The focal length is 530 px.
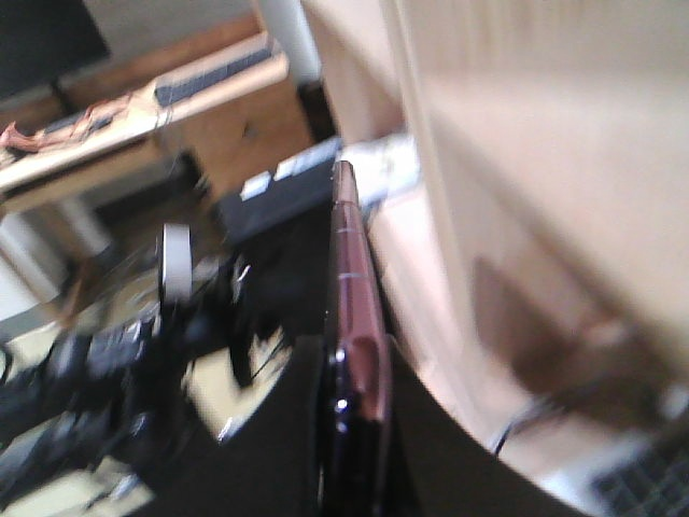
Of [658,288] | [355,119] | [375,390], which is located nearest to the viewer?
[375,390]

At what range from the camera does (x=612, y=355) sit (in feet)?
1.833

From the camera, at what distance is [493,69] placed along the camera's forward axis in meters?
0.371

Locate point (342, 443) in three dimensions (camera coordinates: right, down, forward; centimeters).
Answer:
(-0.1, 3.0, 8.0)

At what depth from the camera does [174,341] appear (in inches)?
18.96

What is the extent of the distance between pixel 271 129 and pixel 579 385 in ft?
4.933

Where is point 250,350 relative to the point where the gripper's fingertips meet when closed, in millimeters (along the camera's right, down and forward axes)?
(-89, 70, 366)

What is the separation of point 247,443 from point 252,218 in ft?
4.317

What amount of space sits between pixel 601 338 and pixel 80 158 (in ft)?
5.517

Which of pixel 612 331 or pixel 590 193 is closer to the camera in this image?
pixel 590 193

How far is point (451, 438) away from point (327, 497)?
2.0 centimetres

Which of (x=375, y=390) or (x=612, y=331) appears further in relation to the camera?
(x=612, y=331)

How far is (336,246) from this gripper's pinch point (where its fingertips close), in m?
0.029

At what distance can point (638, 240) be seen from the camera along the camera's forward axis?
22.7 centimetres

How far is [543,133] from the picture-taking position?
310 millimetres

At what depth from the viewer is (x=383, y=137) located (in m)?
1.052

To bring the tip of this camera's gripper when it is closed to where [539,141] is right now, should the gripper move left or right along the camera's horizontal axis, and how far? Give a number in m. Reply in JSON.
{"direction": "right", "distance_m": 0.109}

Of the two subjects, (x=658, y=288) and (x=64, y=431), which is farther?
(x=64, y=431)

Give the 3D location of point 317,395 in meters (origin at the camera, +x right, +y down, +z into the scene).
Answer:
(-0.005, 0.026, 0.088)

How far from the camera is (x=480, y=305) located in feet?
1.718

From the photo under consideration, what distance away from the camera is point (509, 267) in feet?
1.663

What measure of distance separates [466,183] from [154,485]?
1.436 ft

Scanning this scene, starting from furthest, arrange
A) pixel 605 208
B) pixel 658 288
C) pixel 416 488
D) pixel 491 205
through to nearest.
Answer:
pixel 491 205 > pixel 605 208 > pixel 658 288 > pixel 416 488

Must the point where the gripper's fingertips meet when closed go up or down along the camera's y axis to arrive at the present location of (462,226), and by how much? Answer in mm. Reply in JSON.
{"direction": "up", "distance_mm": 43}

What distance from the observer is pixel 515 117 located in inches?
13.05

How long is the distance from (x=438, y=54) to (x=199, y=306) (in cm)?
29.7

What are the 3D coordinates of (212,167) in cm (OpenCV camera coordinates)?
(-47.2, -25.9, 186.4)
